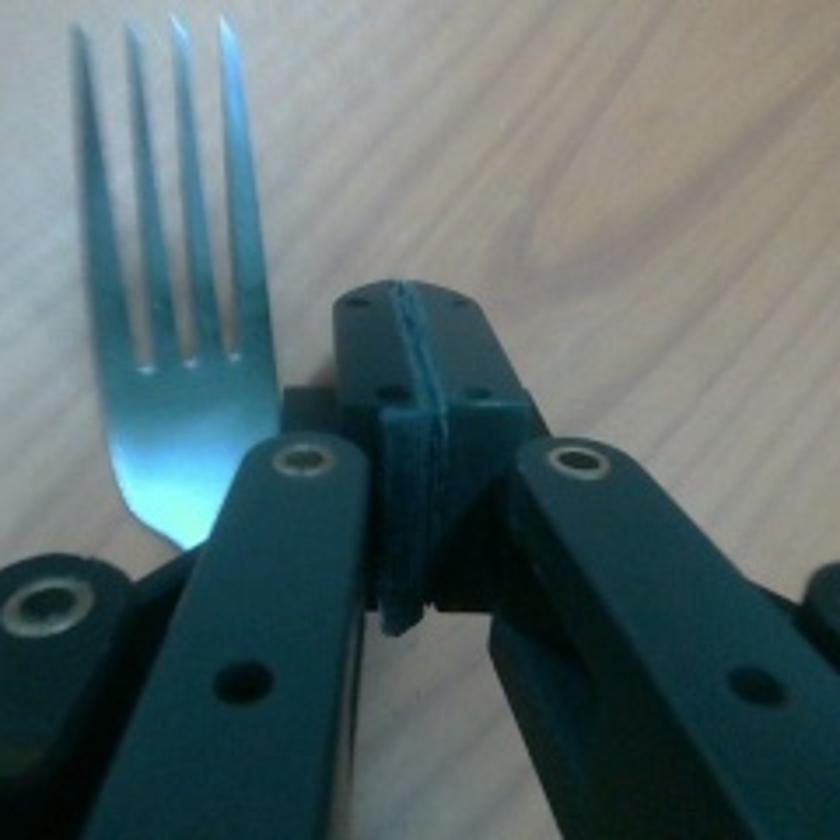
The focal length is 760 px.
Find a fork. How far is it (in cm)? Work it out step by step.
Position in the image: (190, 400)
Edge pixels: (90, 293), (264, 274)
Size in the image = √((264 − 90)² + (293 − 274)²) = 175 px
Physical size ≈ 2.4 cm
Distance from the camera = focal length × physical size ÷ size in the image = 760 × 2.4 ÷ 175 = 10.4 cm
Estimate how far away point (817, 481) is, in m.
0.136
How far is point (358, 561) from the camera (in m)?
0.066
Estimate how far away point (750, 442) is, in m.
0.132
